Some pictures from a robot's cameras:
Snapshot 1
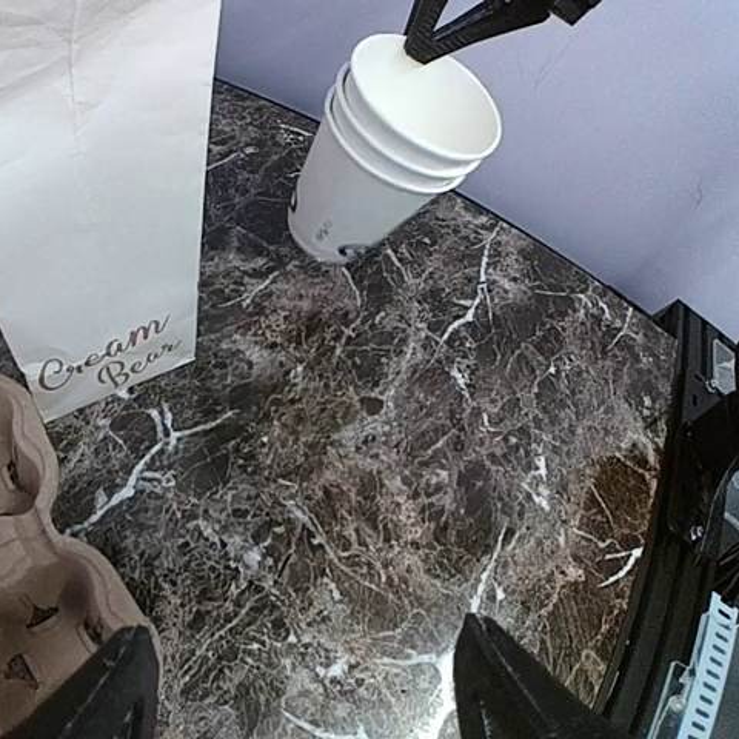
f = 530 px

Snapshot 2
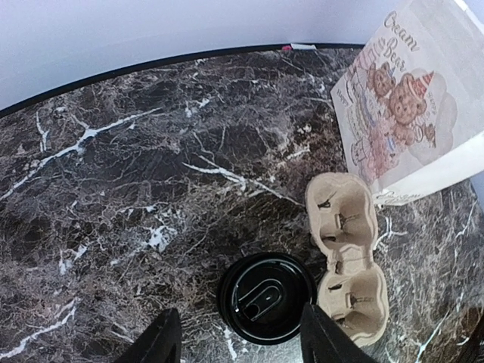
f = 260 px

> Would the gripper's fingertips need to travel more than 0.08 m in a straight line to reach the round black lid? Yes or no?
Yes
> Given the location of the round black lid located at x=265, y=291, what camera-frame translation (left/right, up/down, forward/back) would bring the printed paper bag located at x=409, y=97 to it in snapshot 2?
0.174 m to the left, 0.201 m down, 0.013 m back
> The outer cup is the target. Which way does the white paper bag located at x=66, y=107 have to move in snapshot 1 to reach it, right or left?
Right
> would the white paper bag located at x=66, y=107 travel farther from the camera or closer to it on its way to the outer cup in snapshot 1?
Farther
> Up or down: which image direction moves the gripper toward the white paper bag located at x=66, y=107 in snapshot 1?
Up
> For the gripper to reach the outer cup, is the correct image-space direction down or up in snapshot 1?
Up
